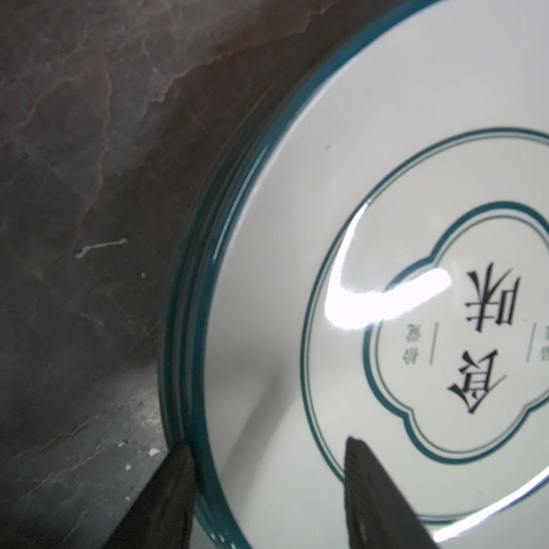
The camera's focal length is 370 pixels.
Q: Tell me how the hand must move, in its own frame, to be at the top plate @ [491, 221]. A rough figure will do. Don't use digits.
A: Seventy-three millimetres right, forty millimetres up, forty-eight millimetres forward.
